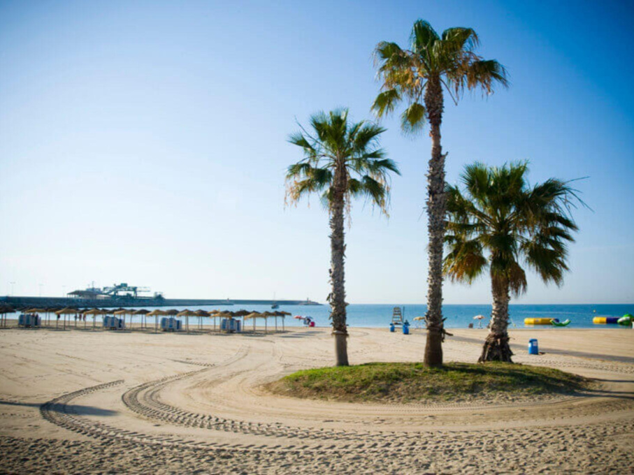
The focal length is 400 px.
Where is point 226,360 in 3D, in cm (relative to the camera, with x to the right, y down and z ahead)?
(-382, 526, 1743)

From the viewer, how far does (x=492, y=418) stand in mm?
7539

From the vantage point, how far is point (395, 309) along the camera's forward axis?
141 ft

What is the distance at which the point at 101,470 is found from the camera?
5354 millimetres

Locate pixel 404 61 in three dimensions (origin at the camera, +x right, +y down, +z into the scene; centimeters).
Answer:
(244, -489, 1110)

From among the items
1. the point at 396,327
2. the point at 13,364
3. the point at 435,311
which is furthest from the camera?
the point at 396,327

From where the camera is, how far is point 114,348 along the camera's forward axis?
840 inches

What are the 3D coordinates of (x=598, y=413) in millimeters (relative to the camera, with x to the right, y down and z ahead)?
(5507, 3443, 7667)

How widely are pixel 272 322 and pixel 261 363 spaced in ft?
200

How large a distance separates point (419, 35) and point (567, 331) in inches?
1284

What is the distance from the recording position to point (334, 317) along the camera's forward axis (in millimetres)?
12097

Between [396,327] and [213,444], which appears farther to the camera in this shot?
[396,327]

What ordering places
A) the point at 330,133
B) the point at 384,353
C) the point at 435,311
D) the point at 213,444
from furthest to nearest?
the point at 384,353, the point at 330,133, the point at 435,311, the point at 213,444

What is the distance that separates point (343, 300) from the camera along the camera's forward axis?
39.9 ft

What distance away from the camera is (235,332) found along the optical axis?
112 ft

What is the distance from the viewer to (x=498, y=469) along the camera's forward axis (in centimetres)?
496

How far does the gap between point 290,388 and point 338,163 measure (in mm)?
6676

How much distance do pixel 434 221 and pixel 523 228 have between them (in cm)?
367

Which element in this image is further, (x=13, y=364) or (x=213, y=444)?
(x=13, y=364)

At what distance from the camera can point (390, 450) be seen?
5809mm

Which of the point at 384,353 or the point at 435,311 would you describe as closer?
the point at 435,311

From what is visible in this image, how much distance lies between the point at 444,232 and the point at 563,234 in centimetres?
414

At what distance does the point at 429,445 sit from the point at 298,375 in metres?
5.51
